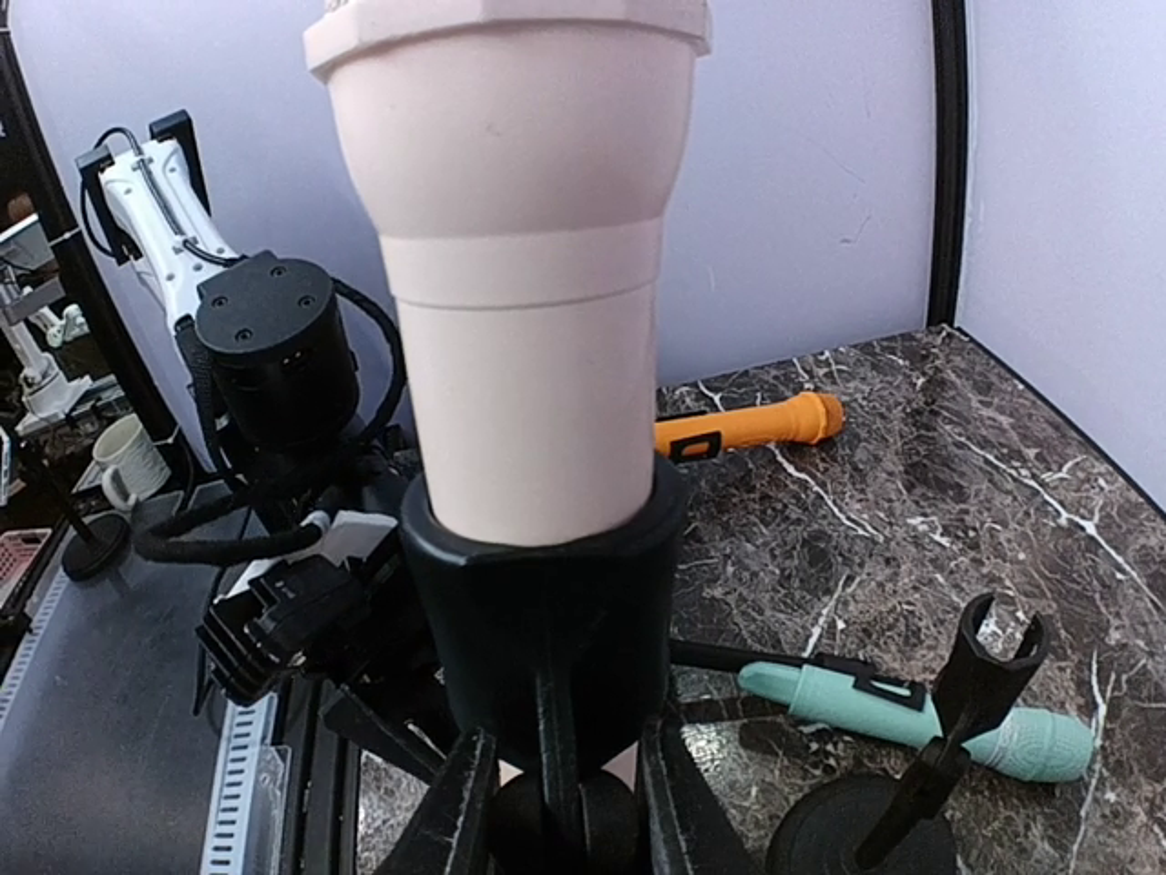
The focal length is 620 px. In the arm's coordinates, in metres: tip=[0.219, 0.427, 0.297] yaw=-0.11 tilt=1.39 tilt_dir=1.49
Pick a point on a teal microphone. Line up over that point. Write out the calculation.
Teal microphone: at (1043, 746)
Spot straight below the gripper: (568, 755)
Error right in the image ~ 0.238 m
Error up in the image ~ 0.059 m
Image right, in the arm's axes = (cos(yaw), sin(yaw)) = (cos(-0.11), sin(-0.11)) = (0.994, -0.110)
Image up, in the arm's axes = (-sin(yaw), cos(yaw)) = (0.110, 0.994)
Move = error right * image right + error up * image up = 0.238 * (0.994, -0.110) + 0.059 * (0.110, 0.994) = (0.243, 0.032) m
New position = tip + move = (0.219, 0.427) + (0.243, 0.032) = (0.462, 0.459) m
Length of the move = sqrt(0.243**2 + 0.032**2) = 0.245 m
Already lined up (within 0.02 m)? 0.245 >= 0.02, so no
